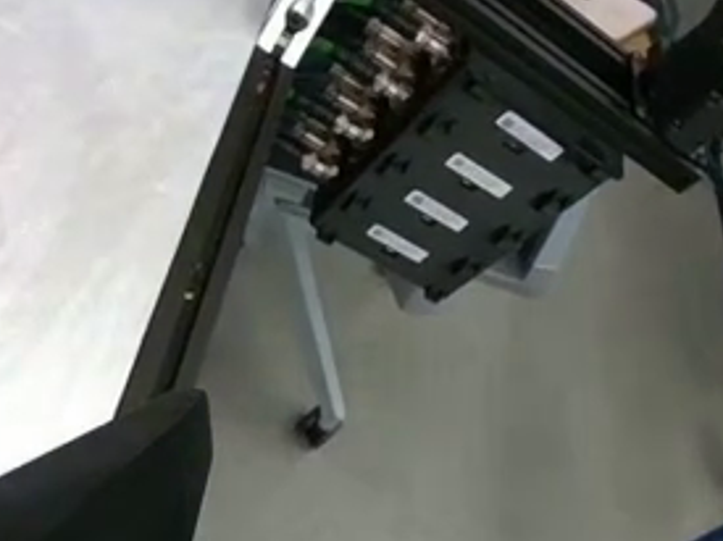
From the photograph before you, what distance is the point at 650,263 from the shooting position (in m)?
2.147

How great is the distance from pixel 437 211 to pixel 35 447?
0.358m

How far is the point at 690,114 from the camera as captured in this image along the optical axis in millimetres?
483

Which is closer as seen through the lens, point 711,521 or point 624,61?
point 624,61

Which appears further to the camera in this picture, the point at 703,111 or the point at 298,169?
the point at 298,169

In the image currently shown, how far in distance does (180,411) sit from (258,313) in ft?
4.134

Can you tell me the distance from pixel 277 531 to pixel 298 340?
1.014 feet

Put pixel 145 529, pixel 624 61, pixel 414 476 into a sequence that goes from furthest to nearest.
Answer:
pixel 414 476, pixel 624 61, pixel 145 529

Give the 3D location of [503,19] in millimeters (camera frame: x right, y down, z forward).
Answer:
(79, -139, 468)

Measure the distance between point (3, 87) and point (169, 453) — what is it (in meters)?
0.223

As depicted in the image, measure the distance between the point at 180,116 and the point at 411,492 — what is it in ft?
3.689

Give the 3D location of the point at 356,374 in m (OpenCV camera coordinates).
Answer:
(-0.006, 0.171, 1.409)

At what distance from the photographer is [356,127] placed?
54.2 centimetres

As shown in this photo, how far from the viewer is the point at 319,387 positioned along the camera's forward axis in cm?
128.5

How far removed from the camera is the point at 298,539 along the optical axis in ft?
3.939

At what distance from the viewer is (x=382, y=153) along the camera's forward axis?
1.726ft

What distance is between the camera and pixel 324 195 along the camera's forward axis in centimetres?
57.4

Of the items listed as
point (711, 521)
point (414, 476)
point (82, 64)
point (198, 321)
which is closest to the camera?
point (198, 321)

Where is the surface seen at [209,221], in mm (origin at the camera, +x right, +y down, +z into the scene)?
(-52, -17, 302)

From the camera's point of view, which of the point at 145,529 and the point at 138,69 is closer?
the point at 145,529

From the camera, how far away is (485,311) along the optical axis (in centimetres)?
167.3

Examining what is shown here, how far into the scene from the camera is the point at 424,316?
1.569 meters

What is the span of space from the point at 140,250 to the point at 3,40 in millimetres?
85
